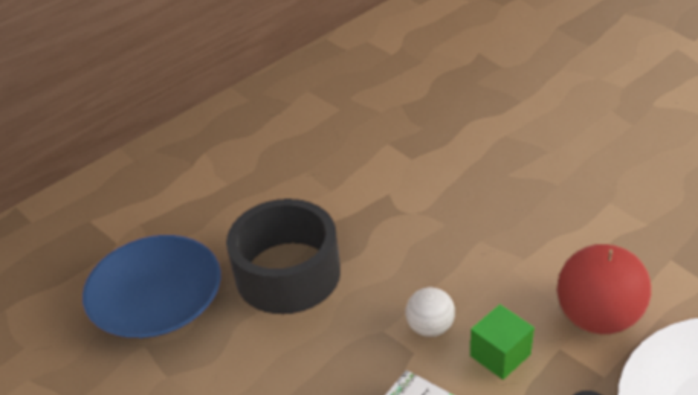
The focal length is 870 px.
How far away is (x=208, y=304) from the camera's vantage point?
72.3 cm

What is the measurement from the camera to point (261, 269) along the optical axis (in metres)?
0.714

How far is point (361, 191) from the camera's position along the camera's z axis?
847 mm

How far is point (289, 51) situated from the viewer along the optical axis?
1.030m

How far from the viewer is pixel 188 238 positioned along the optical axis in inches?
30.80

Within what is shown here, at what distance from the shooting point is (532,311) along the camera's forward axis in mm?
721

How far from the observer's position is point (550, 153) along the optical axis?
86.9 cm
